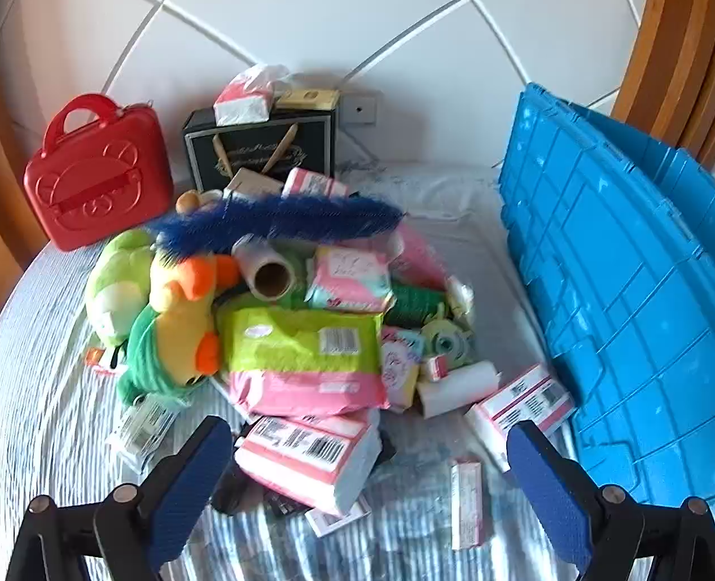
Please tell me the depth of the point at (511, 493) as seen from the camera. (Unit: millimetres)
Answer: 327 millimetres
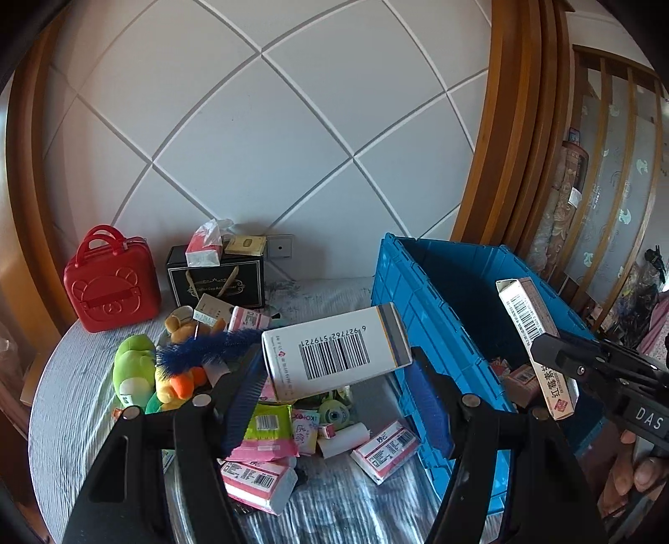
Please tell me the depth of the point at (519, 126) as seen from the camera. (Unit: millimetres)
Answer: 600 millimetres
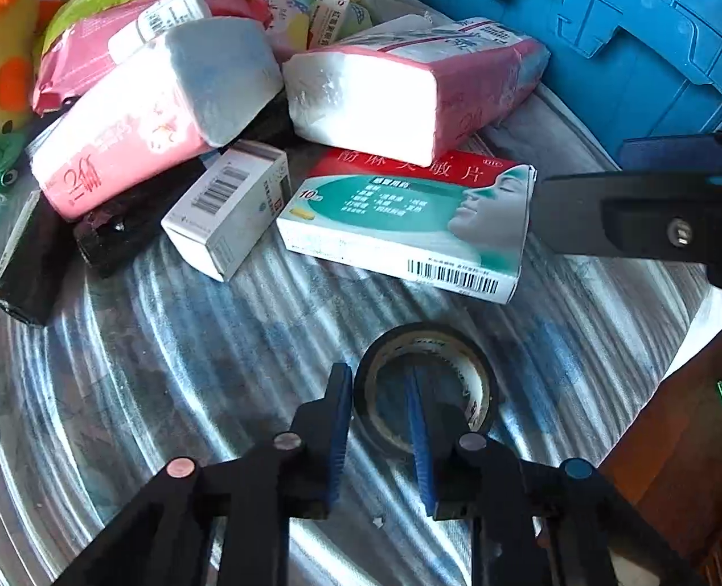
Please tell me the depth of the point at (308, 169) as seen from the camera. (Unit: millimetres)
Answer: 188 millimetres
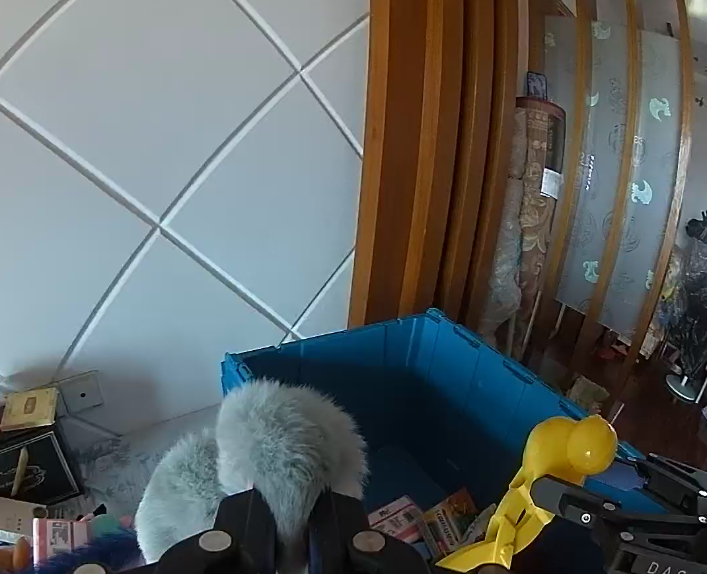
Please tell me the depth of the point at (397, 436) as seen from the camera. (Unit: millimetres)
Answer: 825 millimetres
